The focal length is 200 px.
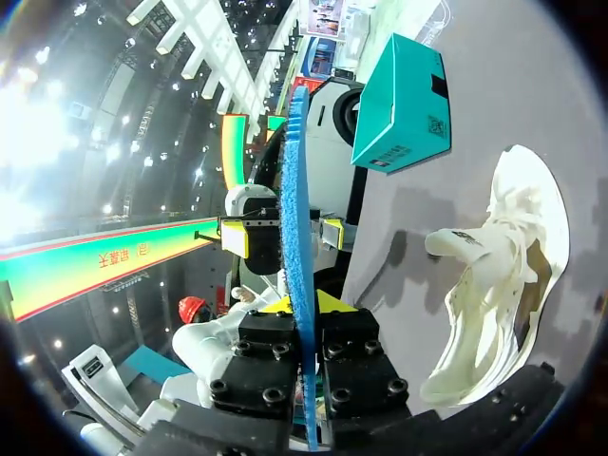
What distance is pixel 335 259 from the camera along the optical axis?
261.7cm

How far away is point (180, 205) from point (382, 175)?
6.463 meters

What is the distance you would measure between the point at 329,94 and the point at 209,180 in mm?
5114

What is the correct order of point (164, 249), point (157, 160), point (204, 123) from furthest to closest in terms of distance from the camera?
point (204, 123), point (164, 249), point (157, 160)

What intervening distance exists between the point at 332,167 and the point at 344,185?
0.281 meters

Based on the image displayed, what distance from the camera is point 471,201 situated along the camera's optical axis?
0.250 metres

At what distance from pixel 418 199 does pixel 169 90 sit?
6460mm

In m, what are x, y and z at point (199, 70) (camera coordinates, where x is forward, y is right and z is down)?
(4.390, -3.473, -4.695)

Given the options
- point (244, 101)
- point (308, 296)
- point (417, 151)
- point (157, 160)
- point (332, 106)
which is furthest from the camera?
point (244, 101)

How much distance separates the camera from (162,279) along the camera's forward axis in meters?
4.907

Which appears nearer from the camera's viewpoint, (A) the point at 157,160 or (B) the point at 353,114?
(B) the point at 353,114

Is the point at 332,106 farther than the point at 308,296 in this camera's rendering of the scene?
Yes

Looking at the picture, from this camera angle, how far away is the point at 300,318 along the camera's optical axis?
0.075 metres

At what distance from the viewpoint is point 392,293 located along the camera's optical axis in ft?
1.546

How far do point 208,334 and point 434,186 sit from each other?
25.74 inches

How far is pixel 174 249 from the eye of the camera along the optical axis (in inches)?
211.38

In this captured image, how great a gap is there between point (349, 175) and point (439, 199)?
233.6 cm

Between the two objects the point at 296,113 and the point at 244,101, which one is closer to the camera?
the point at 296,113

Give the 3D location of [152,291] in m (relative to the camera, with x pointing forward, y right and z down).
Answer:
(4.455, -4.727, 2.200)

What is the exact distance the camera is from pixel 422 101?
30.5 centimetres

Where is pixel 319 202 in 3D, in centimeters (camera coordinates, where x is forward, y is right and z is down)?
(259.6, 14.4, -20.5)

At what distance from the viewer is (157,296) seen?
461.1 centimetres

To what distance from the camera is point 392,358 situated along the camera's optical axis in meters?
0.361
